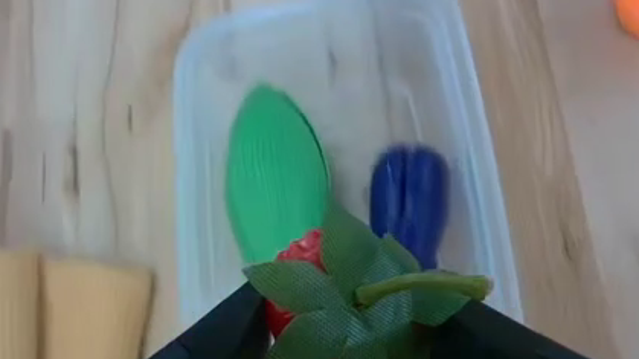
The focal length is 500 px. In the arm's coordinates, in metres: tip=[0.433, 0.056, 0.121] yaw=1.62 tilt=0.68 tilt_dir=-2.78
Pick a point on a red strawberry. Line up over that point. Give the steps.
Red strawberry: pixel (319, 316)
Where the gripper would land: (340, 299)
Error right in the image ~ -0.001 m
Error up in the image ~ -0.005 m
Image right, in the arm's axes = (cos(yaw), sin(yaw)) = (cos(1.62), sin(1.62)) = (-0.049, 0.999)
Image up, in the arm's axes = (-sin(yaw), cos(yaw)) = (-0.999, -0.049)
Move = error right * image right + error up * image up = -0.001 * (-0.049, 0.999) + (-0.005) * (-0.999, -0.049) = (0.005, -0.001) m
Target = tip + move = (0.433, 0.056) + (0.005, -0.001) = (0.438, 0.055) m
Length of the move = sqrt(0.005**2 + (-0.001)**2) = 0.005 m
Already lined up (within 0.02 m)? 0.005 < 0.02, so yes
